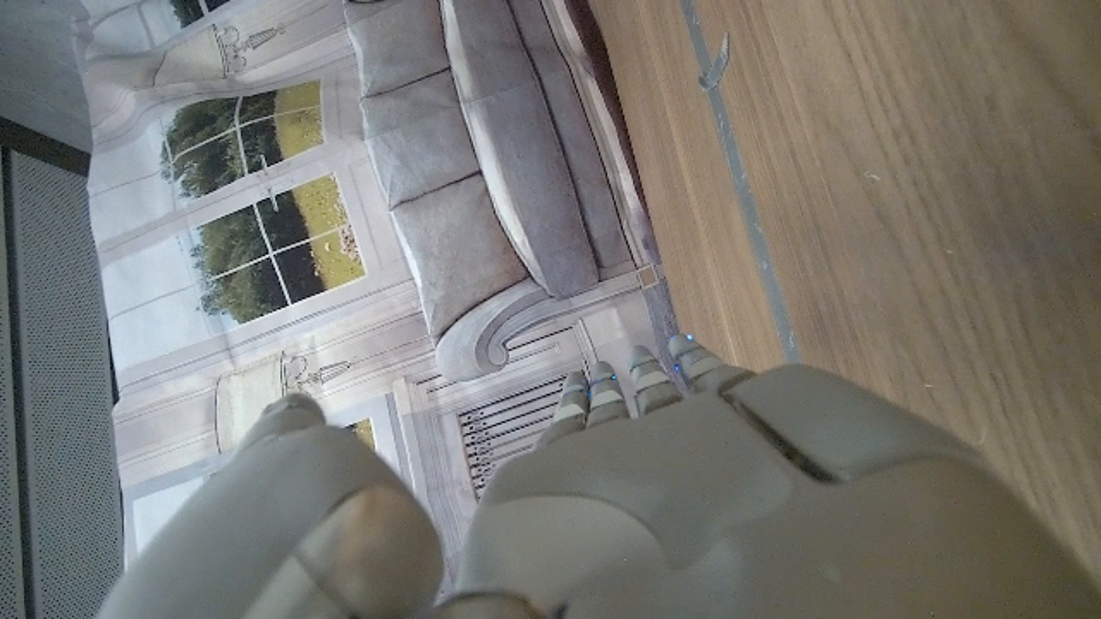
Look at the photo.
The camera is 133 millimetres above the work surface.
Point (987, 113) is 0 millimetres above the work surface.
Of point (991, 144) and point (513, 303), point (991, 144) is lower.
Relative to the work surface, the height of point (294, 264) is 517 millimetres.
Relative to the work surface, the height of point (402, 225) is 344 millimetres.
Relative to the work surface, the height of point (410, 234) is 335 millimetres.
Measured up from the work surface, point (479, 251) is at 242 millimetres.
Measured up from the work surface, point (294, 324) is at 539 millimetres.
